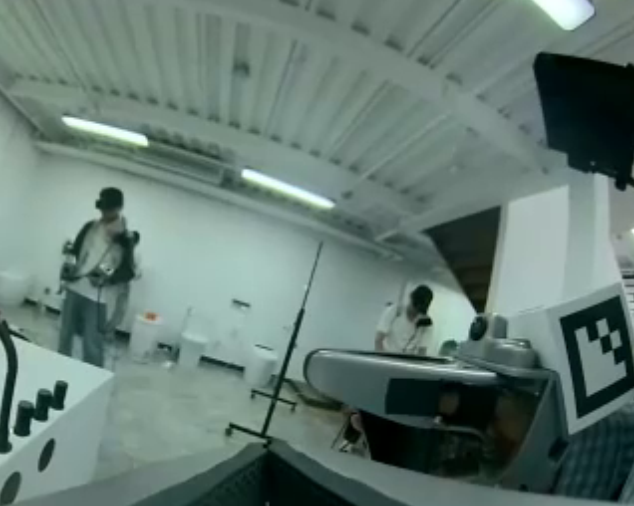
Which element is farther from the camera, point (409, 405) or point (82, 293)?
point (82, 293)

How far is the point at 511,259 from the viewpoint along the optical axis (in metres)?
2.610

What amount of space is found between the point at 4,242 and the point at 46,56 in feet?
10.179

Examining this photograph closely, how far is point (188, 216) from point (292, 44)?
3.193 m

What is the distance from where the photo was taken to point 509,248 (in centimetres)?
267.2

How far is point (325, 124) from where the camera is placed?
9.784 feet

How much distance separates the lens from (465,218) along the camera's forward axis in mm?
3589

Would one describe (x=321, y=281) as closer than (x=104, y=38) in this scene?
No

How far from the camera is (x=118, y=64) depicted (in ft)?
7.906

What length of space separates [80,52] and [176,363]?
3940 mm

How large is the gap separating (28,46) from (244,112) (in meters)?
2.529

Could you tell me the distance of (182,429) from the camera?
192.7cm

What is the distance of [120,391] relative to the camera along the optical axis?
6.933 ft

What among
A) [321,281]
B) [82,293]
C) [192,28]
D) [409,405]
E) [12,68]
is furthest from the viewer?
[321,281]

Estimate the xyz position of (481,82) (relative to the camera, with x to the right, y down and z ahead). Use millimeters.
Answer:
(1184, -1204, 1955)

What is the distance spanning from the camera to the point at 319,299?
499.5cm

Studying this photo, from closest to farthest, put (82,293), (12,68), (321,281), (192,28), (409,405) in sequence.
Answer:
(409,405) < (82,293) < (192,28) < (12,68) < (321,281)

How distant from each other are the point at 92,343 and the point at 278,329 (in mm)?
3213

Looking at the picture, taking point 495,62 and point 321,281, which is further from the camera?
point 321,281

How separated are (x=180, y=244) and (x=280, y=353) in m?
2.406

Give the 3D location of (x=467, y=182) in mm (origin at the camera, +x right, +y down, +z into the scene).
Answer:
(1589, -756, 3116)

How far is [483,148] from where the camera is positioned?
103.20 inches

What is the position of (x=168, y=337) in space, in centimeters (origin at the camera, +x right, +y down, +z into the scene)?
(-229.0, 130.8, 416.2)
